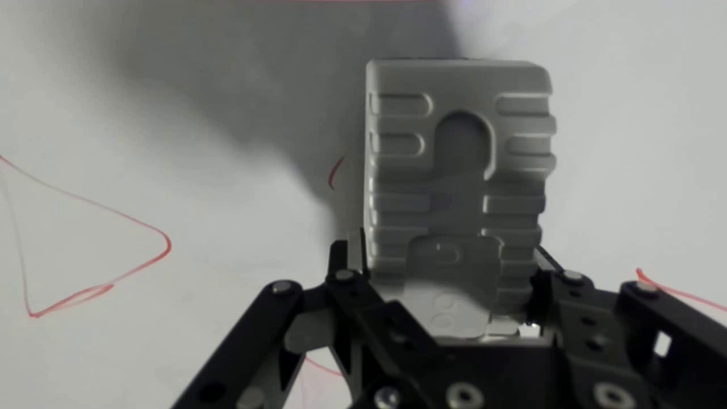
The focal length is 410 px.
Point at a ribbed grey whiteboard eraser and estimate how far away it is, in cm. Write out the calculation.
Location: (460, 163)
Edges: (364, 195), (544, 198)
Apparent span = √((544 − 364)² + (198 − 195)²) = 180 px
True span ≈ 5.7 cm
Depth = focal length × true span ÷ apparent span = 410 × 5.7 ÷ 180 = 13.0 cm
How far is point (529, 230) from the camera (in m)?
0.133
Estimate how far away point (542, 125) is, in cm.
12.6
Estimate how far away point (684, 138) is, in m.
0.203
